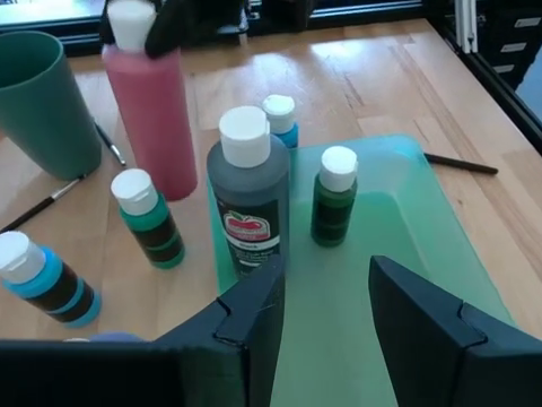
Q: If this photo were mirrored top-to-bottom, would the small dark green bottle at pixel column 335, row 181 appear on the left or right of the grey bottle at pixel column 247, row 159?
A: Right
Q: A guess about which side of the small dark green bottle at pixel column 335, row 181 the grey bottle at pixel column 247, row 159 is on turned out correct. Which side was guessed, left or right?
A: Left
